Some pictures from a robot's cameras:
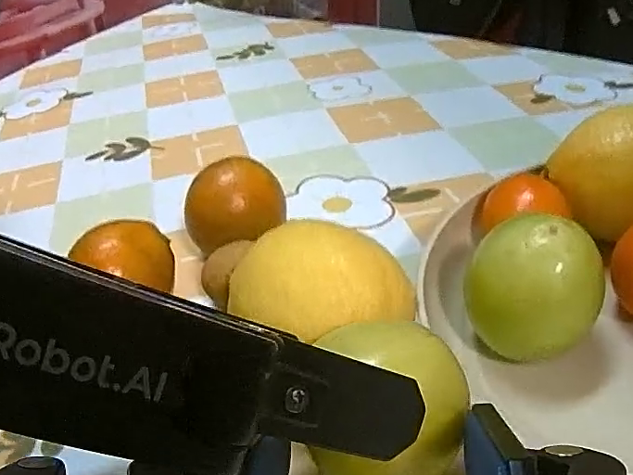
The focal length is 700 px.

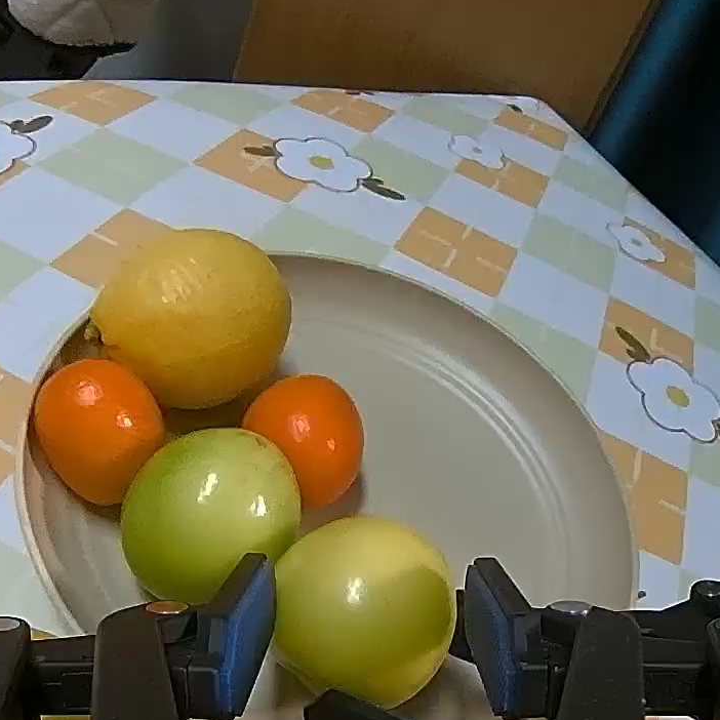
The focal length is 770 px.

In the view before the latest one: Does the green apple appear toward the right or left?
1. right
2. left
1
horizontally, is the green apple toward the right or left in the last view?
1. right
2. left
2
